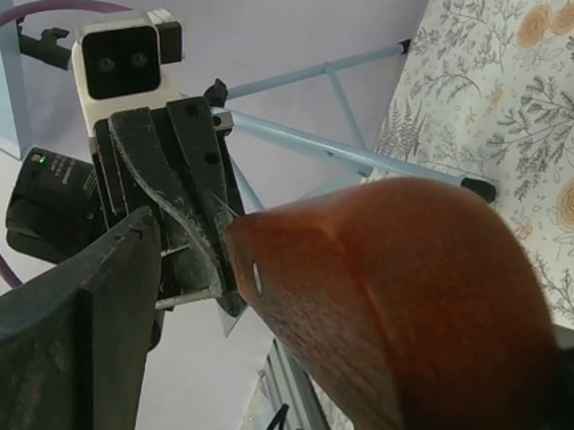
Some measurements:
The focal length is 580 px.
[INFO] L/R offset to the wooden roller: 2cm right
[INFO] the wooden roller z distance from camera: 6cm
